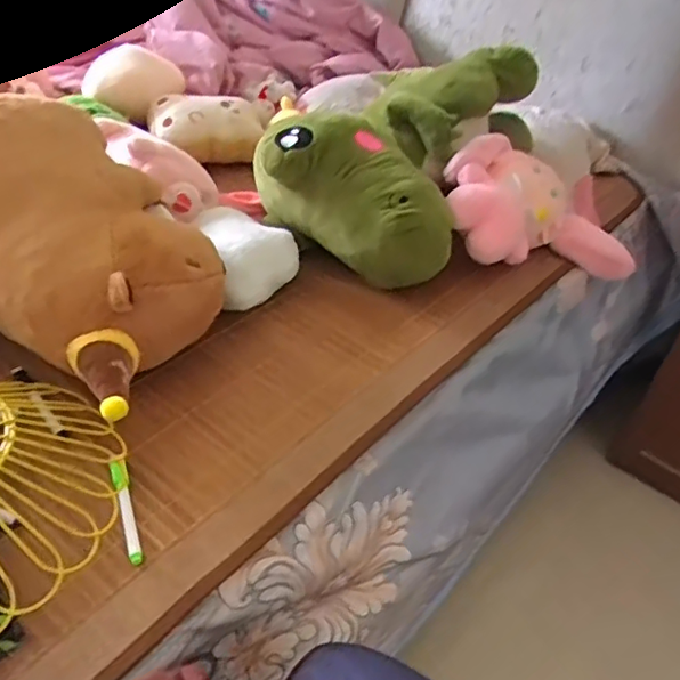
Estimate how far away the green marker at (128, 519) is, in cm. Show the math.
Edge pixels: (116, 460), (139, 565)
Real span across the line of sight ≈ 9.3 cm
Apparent span = √((139 - 116)² + (565 - 460)²) = 107 px
Focal length ≈ 650 px
Depth = focal length × real span / apparent span = 650 × 9.3 / 107 = 56.5 cm
